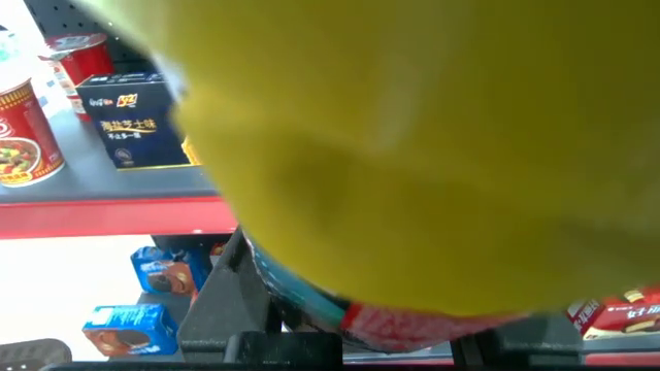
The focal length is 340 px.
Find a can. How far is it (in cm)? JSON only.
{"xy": [78, 60], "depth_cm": 44.7}
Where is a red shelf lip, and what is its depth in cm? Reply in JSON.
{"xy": [177, 215], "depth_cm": 37.5}
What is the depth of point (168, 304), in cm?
63.8
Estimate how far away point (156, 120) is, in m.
0.36
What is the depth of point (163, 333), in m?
0.59
